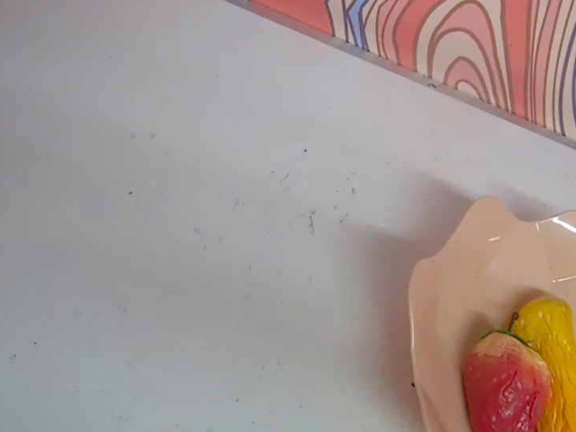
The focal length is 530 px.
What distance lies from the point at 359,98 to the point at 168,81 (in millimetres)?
175

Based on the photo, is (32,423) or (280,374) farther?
(280,374)

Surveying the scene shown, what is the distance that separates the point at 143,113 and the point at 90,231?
109 millimetres

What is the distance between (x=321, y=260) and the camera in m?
0.405

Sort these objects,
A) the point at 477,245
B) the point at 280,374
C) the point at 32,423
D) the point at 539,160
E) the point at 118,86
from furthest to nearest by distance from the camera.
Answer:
the point at 539,160, the point at 118,86, the point at 477,245, the point at 280,374, the point at 32,423

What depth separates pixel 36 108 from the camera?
1.392 ft

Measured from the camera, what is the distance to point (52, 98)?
432 mm

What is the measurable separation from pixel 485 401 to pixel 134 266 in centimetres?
24.4

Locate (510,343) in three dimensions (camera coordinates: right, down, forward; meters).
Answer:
(0.149, 0.079, 0.337)

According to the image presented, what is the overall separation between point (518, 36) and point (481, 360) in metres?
0.340

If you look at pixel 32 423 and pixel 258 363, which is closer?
pixel 32 423

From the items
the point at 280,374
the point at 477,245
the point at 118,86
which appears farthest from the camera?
the point at 118,86

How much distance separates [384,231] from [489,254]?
8.6cm

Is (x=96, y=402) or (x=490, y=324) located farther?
(x=490, y=324)

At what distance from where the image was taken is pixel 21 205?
14.99 inches

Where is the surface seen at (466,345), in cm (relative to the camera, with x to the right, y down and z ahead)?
(13.3, 8.8, 37.7)

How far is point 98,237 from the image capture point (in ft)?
1.246

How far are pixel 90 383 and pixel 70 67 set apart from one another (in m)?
0.241

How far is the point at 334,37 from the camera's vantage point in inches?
22.75

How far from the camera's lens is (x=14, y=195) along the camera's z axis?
1.258ft

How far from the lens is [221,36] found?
51.2 cm

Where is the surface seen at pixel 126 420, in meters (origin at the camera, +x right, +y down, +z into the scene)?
(-0.089, 0.109, 0.323)

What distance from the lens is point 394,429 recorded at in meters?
0.349
